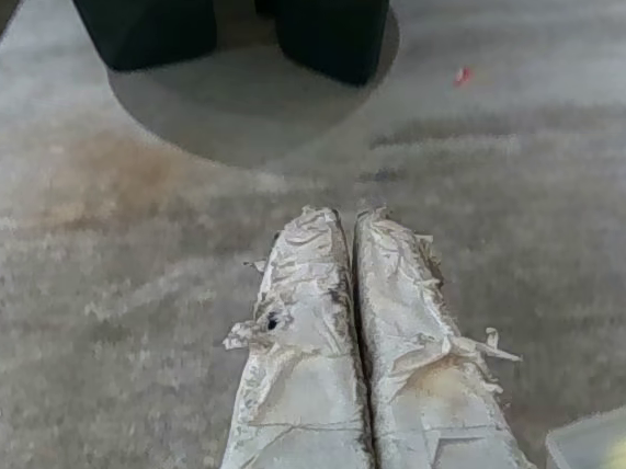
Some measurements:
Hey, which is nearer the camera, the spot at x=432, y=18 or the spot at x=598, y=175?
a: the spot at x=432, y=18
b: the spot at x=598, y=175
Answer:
b
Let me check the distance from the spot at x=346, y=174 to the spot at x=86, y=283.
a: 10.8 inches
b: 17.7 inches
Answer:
b
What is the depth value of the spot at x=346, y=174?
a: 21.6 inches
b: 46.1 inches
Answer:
b
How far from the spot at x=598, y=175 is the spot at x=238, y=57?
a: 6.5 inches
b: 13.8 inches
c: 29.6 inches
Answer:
c
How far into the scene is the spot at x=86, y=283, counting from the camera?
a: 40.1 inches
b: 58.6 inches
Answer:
a
